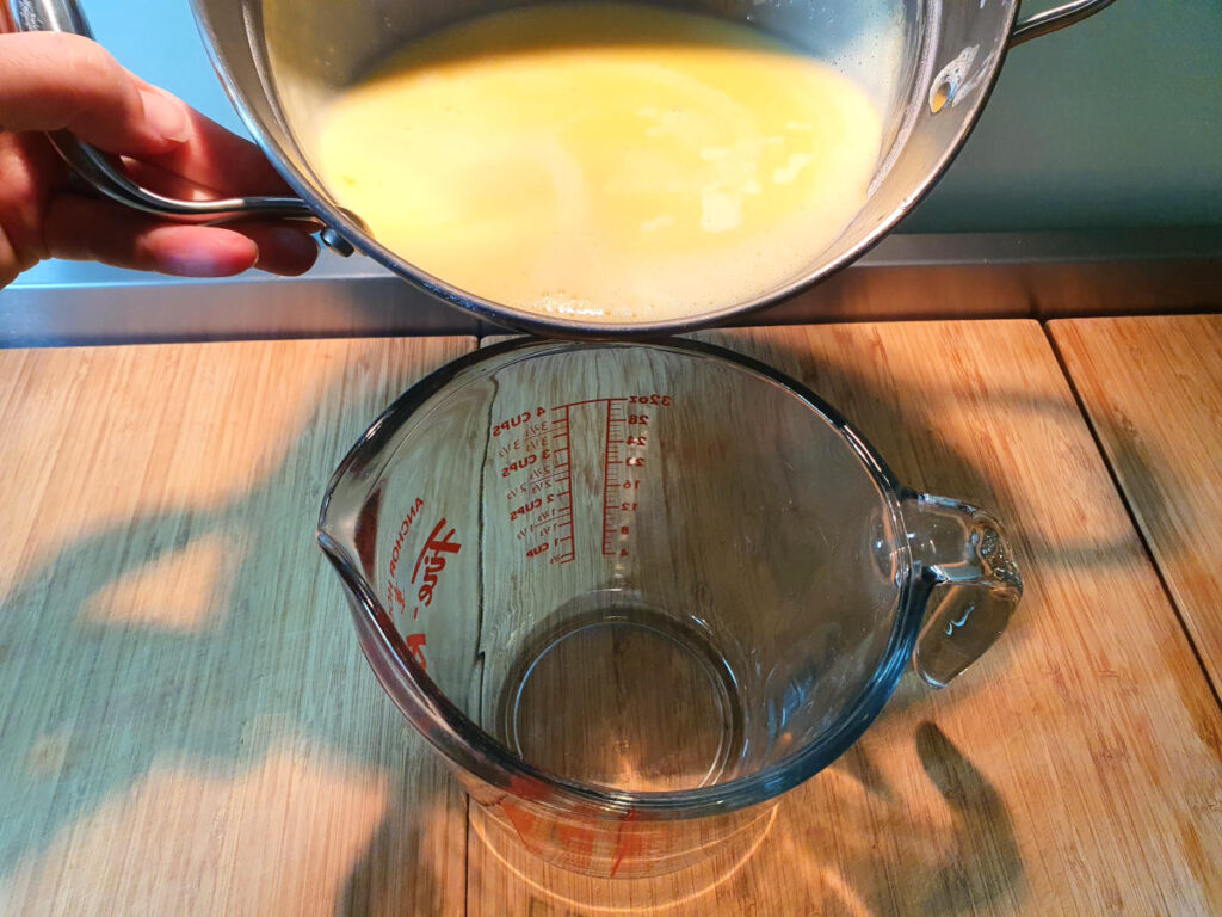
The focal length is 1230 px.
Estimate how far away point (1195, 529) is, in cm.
44.2
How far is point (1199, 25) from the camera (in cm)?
48.6
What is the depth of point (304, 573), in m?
0.420
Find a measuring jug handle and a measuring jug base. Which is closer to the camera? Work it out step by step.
Measuring jug handle: at (958, 582), depth ≈ 32.6 cm
Measuring jug base: at (624, 702), depth ≈ 40.4 cm
Compare the depths: 32.6 < 40.4
Answer: measuring jug handle
